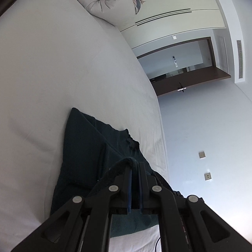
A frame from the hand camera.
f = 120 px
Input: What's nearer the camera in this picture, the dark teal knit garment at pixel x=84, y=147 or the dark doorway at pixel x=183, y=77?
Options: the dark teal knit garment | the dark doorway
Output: the dark teal knit garment
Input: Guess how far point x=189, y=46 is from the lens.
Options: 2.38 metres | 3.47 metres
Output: 2.38 metres
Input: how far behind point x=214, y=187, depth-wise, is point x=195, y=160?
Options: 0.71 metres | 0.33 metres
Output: 0.33 metres
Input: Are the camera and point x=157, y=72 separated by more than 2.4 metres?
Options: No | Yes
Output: Yes
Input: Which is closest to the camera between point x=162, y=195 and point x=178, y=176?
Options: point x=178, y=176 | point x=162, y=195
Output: point x=162, y=195
